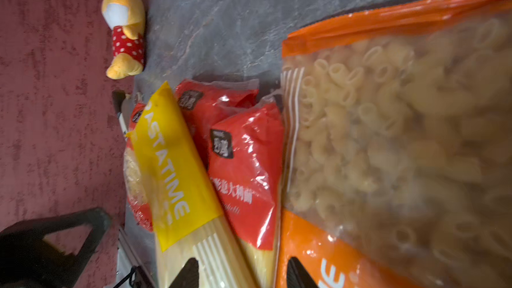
1. You're looking through the wrist camera. How would you move to aim straight at the orange bag at 384,141, in meters? Roughly is fine. Don't guess: give "missing" if it isn't shown.
Needs 0.08 m to the right and 0.05 m up to point at the orange bag at 384,141.
